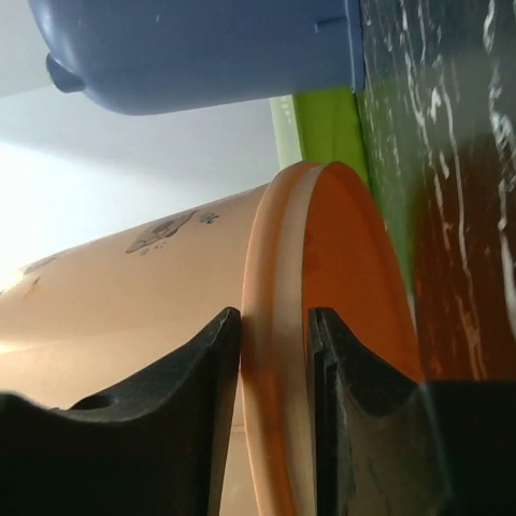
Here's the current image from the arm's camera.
- What is the depth value of the blue container at 157,56 (inches)?
- approximately 15.2 inches
- In which direction and by how much should the end effector translate sideways to align with the blue container at 157,56 (inches)?
- left by 4.1 inches
